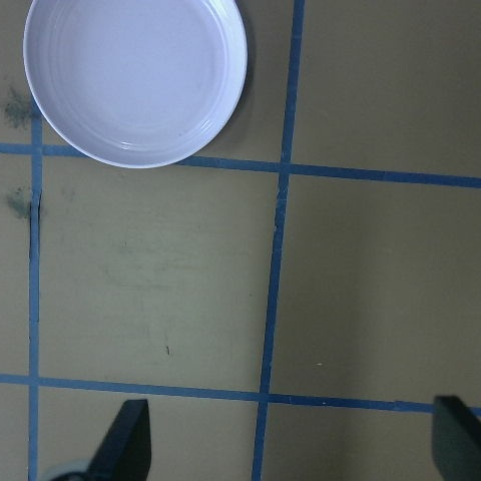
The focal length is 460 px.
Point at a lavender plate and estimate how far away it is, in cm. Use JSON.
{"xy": [134, 81], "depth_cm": 43.5}
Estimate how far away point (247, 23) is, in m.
0.430
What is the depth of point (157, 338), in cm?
47.5
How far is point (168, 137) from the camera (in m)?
0.438
